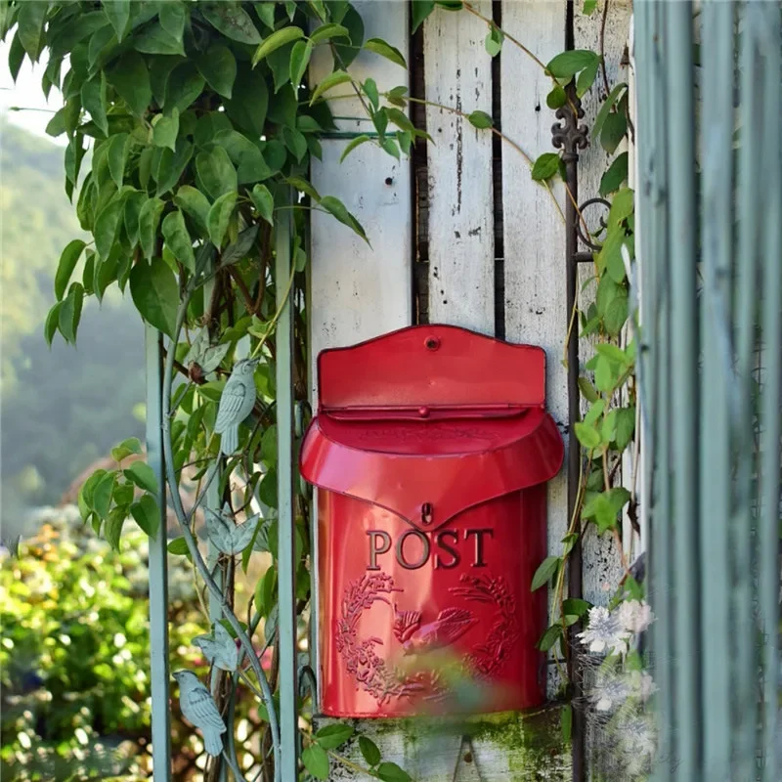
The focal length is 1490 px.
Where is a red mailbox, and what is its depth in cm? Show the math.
Position in the image: (430, 519)
Opposite edges: (424, 710), (436, 325)
Span in the image = √((436 - 424)² + (710 - 325)²) = 385 px
Actual span ≈ 37.8 cm
Depth = focal length · actual span / span in the image = 1490 · 37.8 / 385 = 146.3 cm
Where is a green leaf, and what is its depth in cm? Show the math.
Position in the image: (155, 294)
Opposite edges: (145, 261), (170, 336)
Span in the image = √((170 - 145)² + (336 - 261)²) = 79 px
Actual span ≈ 7.9 cm
Depth = focal length · actual span / span in the image = 1490 · 7.9 / 79 = 149.0 cm
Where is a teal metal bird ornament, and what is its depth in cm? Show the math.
Position in the image: (236, 405)
Opposite edges: (223, 453), (247, 359)
Span in the image = √((247 - 223)² + (453 - 359)²) = 97 px
Actual span ≈ 9.7 cm
Depth = focal length · actual span / span in the image = 1490 · 9.7 / 97 = 149.0 cm
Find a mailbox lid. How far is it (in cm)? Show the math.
Position in the image: (431, 460)
Opposite edges: (300, 464), (562, 455)
Span in the image = √((562 - 300)² + (464 - 455)²) = 262 px
Actual span ≈ 25.6 cm
Depth = focal length · actual span / span in the image = 1490 · 25.6 / 262 = 145.6 cm
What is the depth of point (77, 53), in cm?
143.0
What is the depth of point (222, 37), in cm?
145.4
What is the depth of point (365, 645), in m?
1.456
